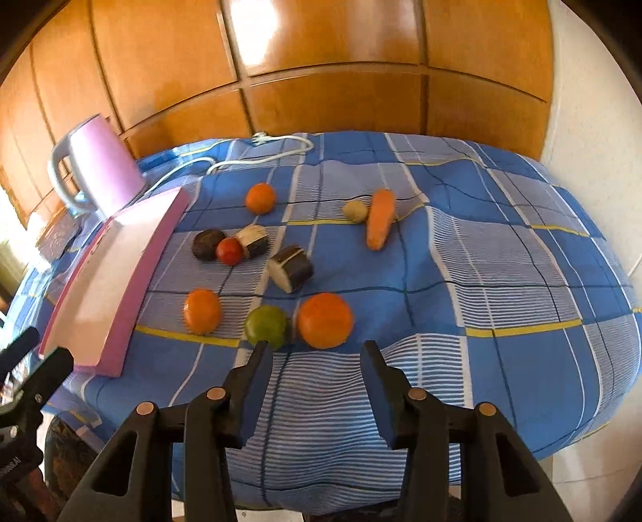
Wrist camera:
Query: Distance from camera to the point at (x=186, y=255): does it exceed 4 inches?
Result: yes
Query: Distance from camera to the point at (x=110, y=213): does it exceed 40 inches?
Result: no
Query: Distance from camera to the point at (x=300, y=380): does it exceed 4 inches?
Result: yes
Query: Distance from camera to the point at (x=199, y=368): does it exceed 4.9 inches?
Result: yes
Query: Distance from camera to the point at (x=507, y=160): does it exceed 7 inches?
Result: yes
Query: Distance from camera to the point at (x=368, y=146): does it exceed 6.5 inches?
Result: yes
